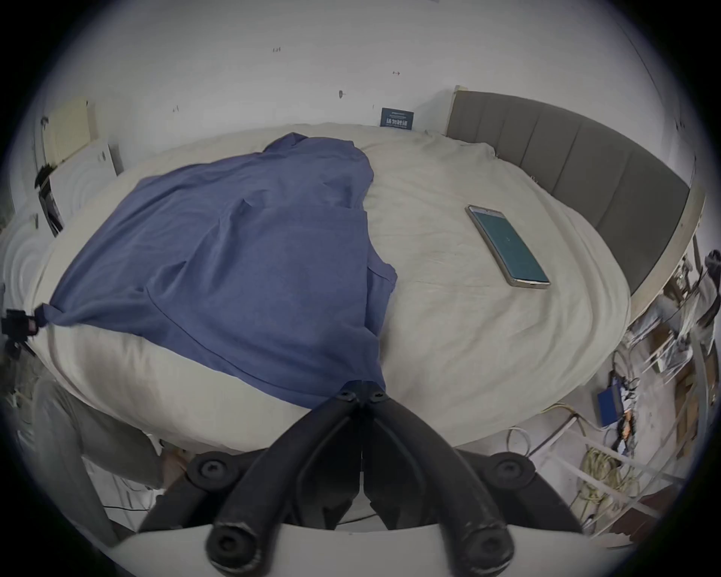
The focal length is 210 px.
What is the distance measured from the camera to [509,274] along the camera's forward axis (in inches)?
8.12

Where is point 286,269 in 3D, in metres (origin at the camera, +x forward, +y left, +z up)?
(0.166, 0.060, 0.016)

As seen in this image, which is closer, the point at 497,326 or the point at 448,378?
the point at 448,378

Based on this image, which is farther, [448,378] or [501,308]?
[501,308]

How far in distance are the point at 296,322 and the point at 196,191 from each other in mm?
342

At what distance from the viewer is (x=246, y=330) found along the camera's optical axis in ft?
0.443

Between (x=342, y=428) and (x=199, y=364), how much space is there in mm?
124

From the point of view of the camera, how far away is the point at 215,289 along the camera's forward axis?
150 mm

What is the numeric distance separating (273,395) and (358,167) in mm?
339

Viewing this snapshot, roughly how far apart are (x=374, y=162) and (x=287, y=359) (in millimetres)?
398

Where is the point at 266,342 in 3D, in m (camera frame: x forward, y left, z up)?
(0.132, 0.063, -0.036)

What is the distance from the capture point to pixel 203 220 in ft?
0.728

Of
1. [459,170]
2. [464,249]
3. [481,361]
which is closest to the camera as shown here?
[481,361]

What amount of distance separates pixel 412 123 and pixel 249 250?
47.72 inches

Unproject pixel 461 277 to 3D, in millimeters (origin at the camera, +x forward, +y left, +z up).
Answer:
(199, -101, 11)

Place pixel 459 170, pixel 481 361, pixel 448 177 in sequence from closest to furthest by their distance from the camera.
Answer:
pixel 481 361 < pixel 448 177 < pixel 459 170

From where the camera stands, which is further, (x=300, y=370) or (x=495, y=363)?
(x=495, y=363)

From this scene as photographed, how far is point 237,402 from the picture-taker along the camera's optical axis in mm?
116

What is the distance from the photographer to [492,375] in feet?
0.470

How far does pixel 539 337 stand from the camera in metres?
0.163

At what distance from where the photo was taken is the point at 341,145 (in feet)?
1.274

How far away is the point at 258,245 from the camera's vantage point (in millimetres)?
179

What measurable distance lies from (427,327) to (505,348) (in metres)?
0.077
